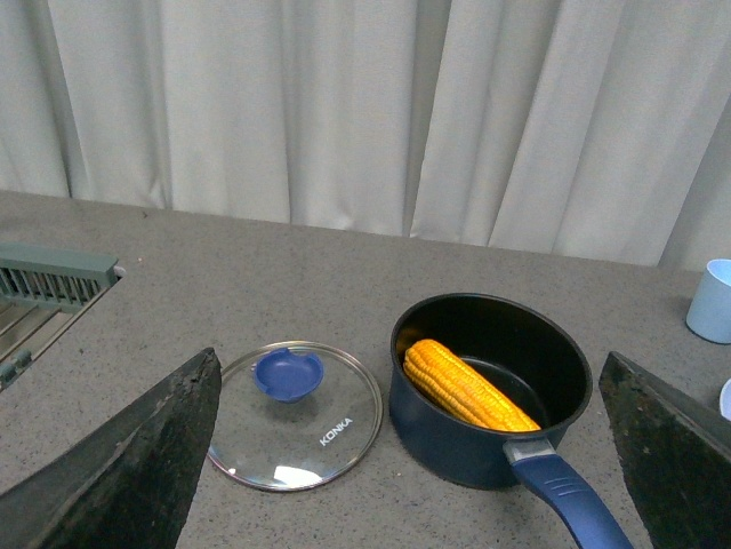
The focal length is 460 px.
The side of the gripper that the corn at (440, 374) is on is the right.
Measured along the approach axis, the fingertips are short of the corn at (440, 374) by 9.2 in.
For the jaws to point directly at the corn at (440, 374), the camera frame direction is down.
